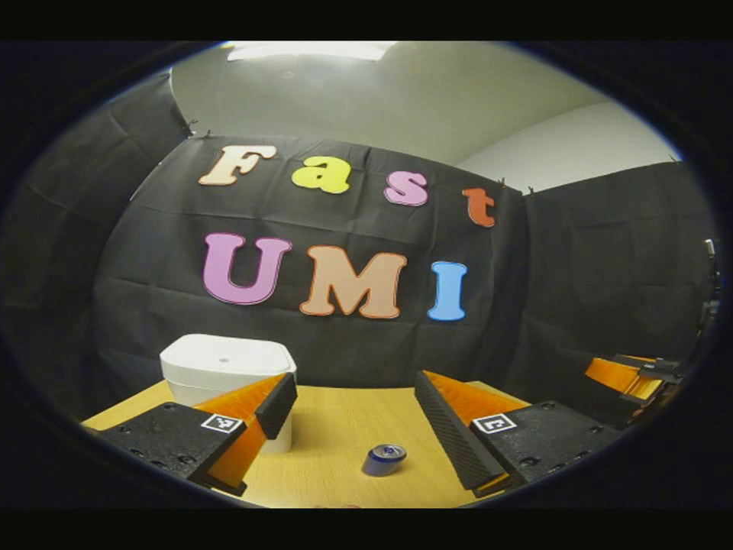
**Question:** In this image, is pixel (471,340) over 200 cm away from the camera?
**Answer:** Nope

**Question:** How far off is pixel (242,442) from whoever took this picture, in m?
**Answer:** Looks like 0.061 m.

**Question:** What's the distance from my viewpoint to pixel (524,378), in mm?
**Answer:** Somewhere near 747 mm.

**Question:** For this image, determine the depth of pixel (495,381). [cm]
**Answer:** Somewhere near 87.7 cm.

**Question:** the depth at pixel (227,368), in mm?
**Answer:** Its depth is about 259 mm.

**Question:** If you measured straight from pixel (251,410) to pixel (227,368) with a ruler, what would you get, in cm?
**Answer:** 23.0 cm or so.

